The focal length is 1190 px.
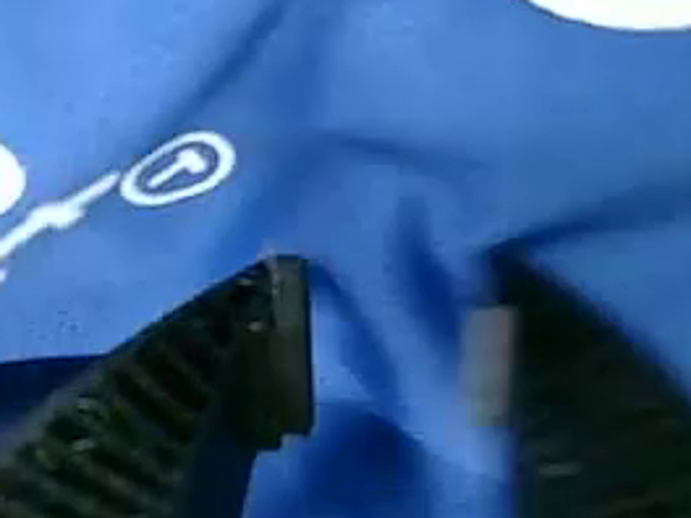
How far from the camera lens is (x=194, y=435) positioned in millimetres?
105

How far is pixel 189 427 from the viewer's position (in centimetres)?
10.6

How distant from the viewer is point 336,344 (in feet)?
0.448

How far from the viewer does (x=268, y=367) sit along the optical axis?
0.408 feet

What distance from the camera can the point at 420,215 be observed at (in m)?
0.130

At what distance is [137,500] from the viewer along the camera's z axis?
0.097 m

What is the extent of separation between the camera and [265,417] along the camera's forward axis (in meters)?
0.125

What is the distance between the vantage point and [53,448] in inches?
3.99
